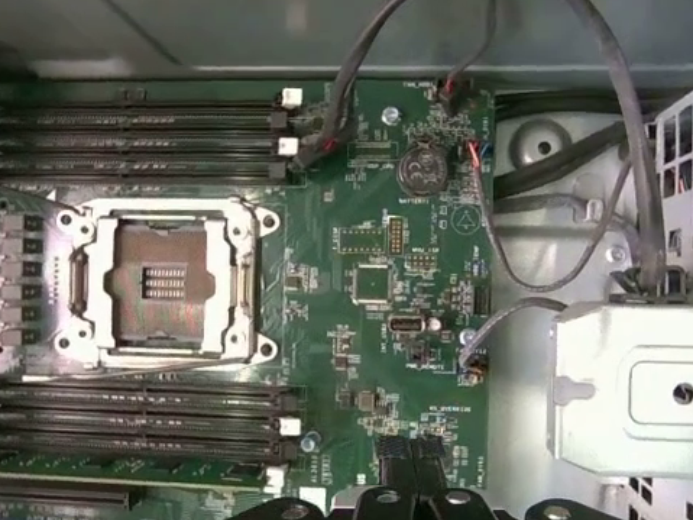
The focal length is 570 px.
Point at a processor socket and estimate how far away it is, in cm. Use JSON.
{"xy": [164, 270], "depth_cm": 25.3}
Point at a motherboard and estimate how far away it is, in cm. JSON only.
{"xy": [177, 330], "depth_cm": 25.2}
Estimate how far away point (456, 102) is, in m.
0.231
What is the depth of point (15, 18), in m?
0.206
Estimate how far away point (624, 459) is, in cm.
16.2
